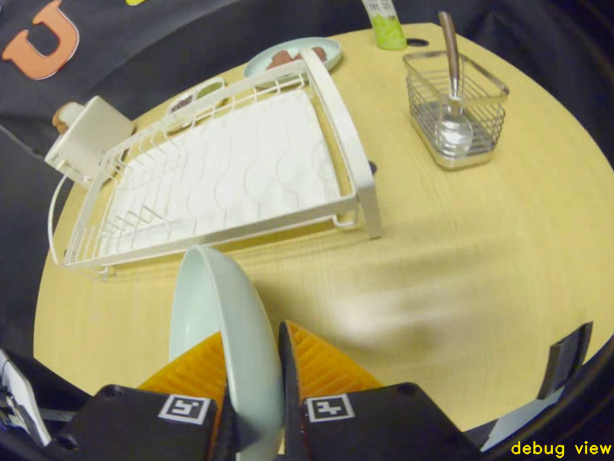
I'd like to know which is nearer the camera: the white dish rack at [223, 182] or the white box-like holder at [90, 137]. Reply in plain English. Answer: The white dish rack.
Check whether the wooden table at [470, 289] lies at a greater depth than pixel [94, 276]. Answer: no
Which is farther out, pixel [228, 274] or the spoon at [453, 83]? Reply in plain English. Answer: The farther one is the spoon at [453, 83].
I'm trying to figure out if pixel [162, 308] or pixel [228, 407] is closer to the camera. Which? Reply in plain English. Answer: Closer: pixel [228, 407]
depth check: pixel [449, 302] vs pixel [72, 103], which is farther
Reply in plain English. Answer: Pixel [72, 103] is the more distant one.
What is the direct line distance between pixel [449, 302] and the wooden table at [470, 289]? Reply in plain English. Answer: It comes to 23 mm.
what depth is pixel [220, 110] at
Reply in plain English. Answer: Depth: 390 mm.
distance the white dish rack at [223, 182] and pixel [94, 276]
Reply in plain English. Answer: Around 294 mm, point to point.
